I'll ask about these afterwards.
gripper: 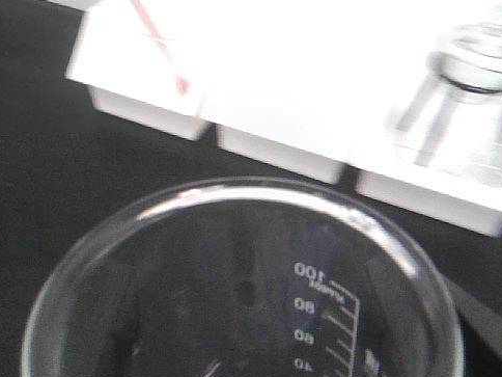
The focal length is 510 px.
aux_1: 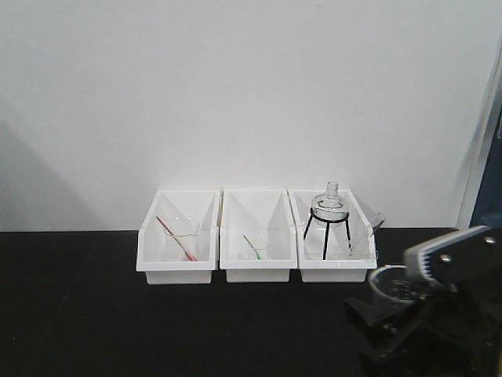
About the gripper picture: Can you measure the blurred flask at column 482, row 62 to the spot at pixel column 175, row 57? 33.6 centimetres
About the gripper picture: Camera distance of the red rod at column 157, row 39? 60.1 centimetres
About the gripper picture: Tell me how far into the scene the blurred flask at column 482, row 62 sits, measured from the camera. 44.2 centimetres
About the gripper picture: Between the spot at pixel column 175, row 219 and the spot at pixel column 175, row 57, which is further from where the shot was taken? The spot at pixel column 175, row 57
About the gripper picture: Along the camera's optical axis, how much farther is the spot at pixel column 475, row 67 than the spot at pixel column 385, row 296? 34.8 centimetres
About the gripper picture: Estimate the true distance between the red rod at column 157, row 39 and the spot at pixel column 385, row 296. 55.8 centimetres
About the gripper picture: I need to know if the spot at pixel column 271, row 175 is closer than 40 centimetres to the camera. Nope
